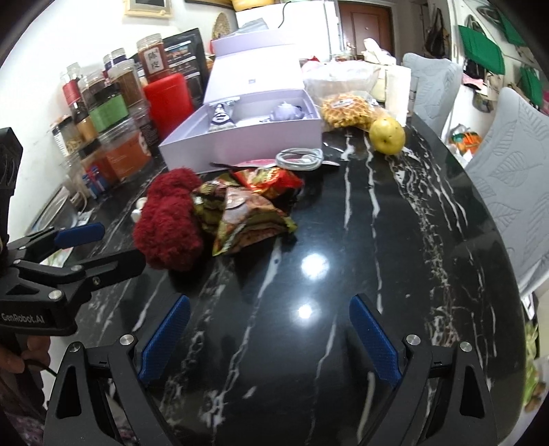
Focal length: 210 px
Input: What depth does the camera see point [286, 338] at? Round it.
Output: Somewhere near 13 cm.
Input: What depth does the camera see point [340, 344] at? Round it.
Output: Somewhere near 12 cm.
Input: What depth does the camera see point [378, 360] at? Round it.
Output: Somewhere near 7 cm.
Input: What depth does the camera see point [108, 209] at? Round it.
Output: Somewhere near 28 cm.
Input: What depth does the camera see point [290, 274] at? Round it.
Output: Somewhere near 16 cm.
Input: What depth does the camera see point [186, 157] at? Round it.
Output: Somewhere near 27 cm.
